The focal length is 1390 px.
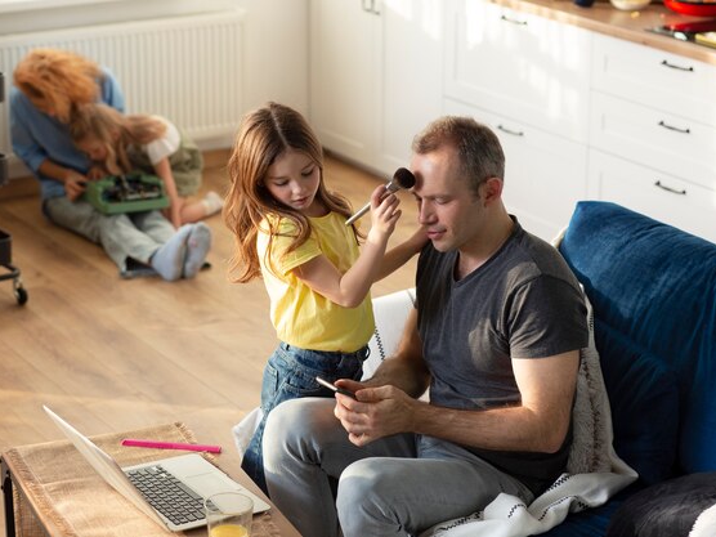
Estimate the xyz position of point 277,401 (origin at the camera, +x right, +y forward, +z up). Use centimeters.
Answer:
(-17, 300, -29)

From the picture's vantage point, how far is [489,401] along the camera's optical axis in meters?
2.74

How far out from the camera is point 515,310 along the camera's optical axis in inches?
104

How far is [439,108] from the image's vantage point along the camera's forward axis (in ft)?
18.8

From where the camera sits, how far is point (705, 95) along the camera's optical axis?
4.51 meters

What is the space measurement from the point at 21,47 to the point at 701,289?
12.1 ft

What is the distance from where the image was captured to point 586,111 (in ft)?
16.3

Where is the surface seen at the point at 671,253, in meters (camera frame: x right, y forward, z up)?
(0.65, 2.87, 0.03)

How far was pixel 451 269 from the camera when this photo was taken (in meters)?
2.85

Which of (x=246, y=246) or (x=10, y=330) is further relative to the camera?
(x=10, y=330)

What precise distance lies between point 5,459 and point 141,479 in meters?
0.31

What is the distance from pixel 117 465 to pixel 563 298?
90 centimetres

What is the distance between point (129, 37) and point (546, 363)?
380 cm

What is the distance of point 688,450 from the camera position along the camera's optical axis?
2738mm

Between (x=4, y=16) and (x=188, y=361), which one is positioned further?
(x=4, y=16)

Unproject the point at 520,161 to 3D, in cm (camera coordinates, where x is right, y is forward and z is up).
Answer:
(62, 534, 41)

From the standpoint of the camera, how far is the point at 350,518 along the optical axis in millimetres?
2611

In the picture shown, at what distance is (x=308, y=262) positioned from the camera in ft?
9.43

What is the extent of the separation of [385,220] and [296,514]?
0.63m

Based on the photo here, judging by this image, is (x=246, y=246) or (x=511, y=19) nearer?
(x=246, y=246)

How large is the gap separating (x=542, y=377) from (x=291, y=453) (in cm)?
55

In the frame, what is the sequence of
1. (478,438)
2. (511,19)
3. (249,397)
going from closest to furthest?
(478,438) < (249,397) < (511,19)

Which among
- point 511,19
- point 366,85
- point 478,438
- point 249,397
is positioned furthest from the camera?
point 366,85
